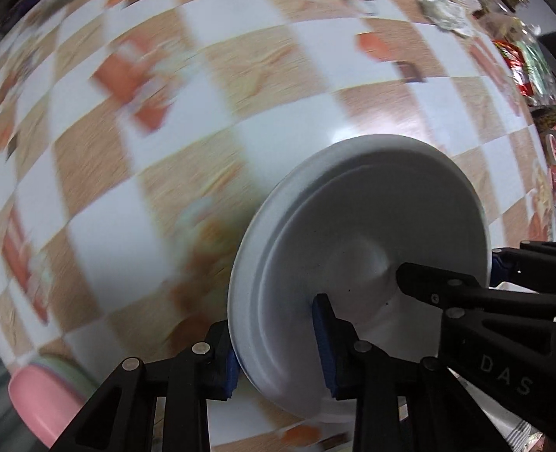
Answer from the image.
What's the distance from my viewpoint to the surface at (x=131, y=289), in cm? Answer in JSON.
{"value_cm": 11.6}

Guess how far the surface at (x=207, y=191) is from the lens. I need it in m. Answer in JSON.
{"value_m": 0.119}

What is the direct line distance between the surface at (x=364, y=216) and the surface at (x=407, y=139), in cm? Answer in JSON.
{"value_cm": 4.2}

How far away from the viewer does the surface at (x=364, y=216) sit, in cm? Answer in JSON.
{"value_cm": 10.6}

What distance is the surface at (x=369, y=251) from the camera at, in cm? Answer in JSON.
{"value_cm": 11.2}

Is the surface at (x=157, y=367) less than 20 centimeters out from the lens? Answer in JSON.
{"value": true}

